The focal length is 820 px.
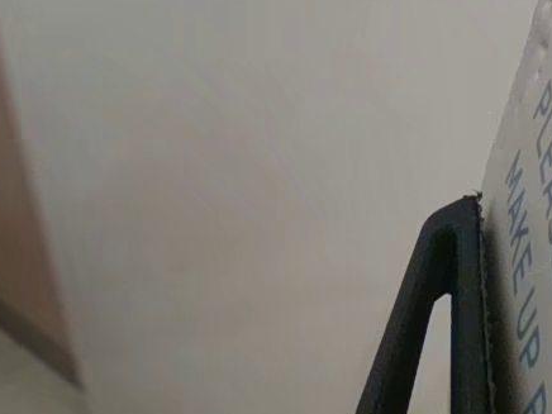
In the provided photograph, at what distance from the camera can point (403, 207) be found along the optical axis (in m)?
0.409

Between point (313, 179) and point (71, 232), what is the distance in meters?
0.285

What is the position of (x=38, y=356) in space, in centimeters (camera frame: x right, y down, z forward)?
(-28.9, 18.8, 107.6)

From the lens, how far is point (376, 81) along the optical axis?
14.65 inches

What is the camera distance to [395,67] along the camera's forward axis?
36.0 centimetres

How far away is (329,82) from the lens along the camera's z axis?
394 mm

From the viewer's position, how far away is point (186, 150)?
0.503m

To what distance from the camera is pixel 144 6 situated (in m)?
0.454

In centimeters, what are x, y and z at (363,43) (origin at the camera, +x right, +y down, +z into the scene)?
(4.0, -7.2, 36.5)

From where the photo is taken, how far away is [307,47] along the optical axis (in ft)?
1.286

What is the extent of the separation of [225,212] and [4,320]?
2.215 ft

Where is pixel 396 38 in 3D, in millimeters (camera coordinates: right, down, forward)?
(52, -72, 351)

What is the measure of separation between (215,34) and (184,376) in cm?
35.3

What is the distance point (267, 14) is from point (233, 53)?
0.039 metres

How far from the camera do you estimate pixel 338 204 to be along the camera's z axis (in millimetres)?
443

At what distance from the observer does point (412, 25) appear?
13.45 inches

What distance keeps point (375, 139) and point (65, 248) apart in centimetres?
37.1

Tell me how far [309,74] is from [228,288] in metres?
0.212
